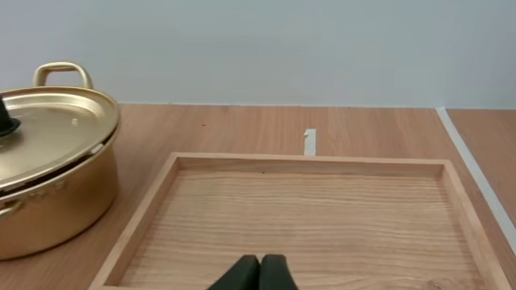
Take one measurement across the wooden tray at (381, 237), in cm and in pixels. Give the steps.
Physical size ≈ 26.1 cm
Opposite edges: (121, 236), (492, 250)
Size in pixels = sqrt((492 - 121)^2 + (250 - 236)^2) = 371 px
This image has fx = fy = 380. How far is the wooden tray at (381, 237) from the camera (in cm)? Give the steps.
Distance = focal length * physical size / size in pixels = 380 * 26.1 / 371 = 26.7 cm
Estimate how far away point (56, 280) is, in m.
0.265
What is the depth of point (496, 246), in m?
0.289
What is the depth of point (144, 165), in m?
0.381
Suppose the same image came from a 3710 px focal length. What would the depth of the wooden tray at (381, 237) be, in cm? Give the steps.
Distance = focal length * physical size / size in pixels = 3710 * 26.1 / 371 = 261.0 cm
